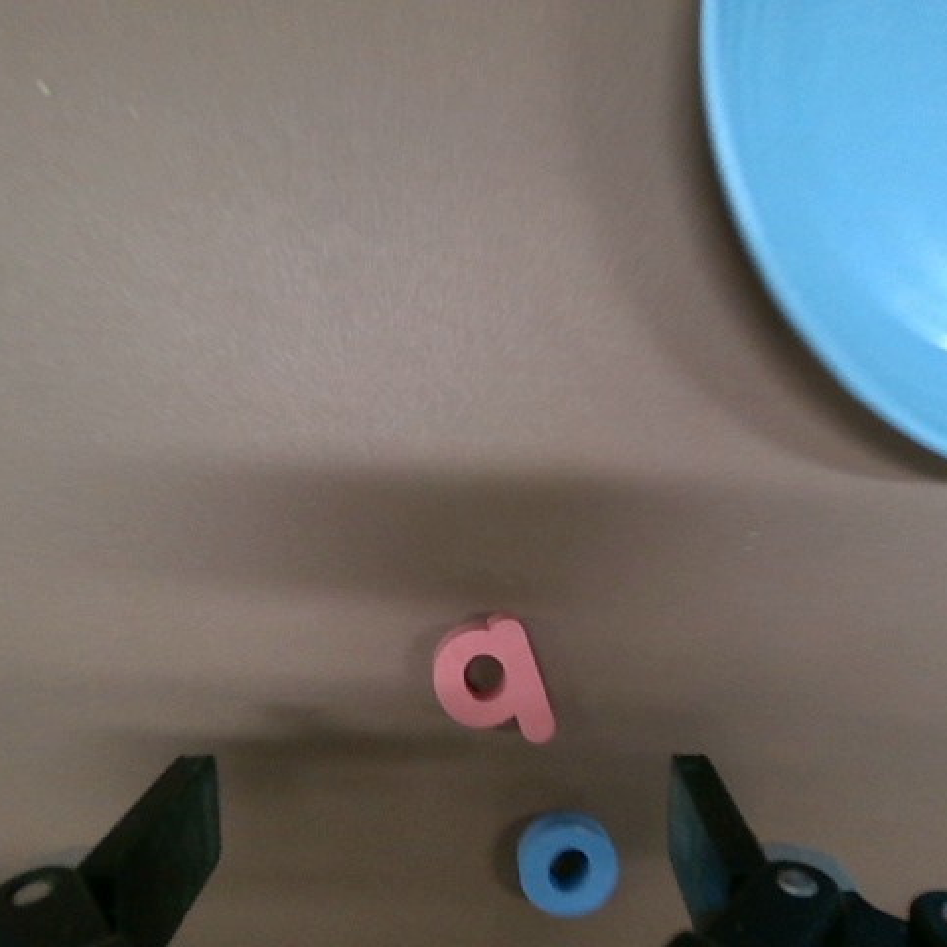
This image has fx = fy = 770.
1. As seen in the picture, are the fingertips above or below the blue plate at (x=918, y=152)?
below
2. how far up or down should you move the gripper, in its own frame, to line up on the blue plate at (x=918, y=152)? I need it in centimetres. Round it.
up: 14
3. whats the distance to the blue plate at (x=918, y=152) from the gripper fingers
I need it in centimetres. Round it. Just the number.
18
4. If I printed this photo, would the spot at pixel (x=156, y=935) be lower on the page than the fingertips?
yes
